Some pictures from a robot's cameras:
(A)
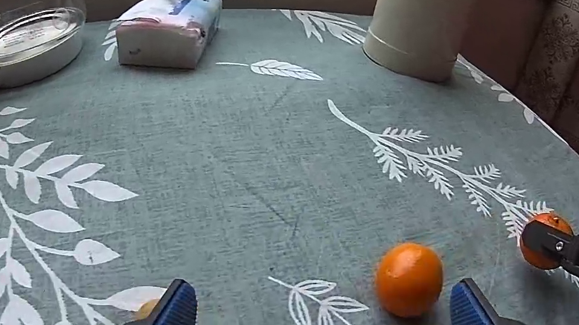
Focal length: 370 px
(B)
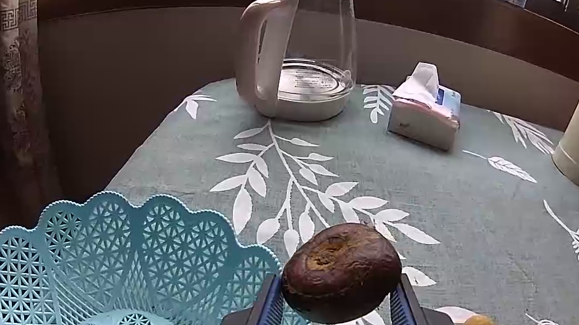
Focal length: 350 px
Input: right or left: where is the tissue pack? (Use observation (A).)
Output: left
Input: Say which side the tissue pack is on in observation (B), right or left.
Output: right
